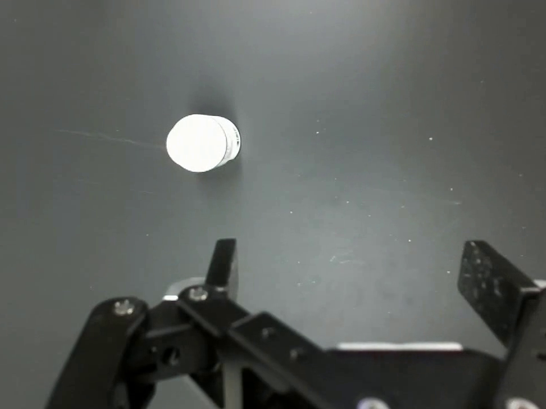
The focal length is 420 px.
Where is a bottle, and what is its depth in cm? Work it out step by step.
Pixel: (198, 142)
Endpoints: (203, 114), (203, 172)
Apparent size = 172 - 114 = 58 px
Physical size: about 5.8 cm
Distance from the camera = focal length * physical size / apparent size = 420 * 5.8 / 58 = 42.0 cm
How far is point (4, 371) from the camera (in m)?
0.601
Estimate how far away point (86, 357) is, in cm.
9.0
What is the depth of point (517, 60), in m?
0.429
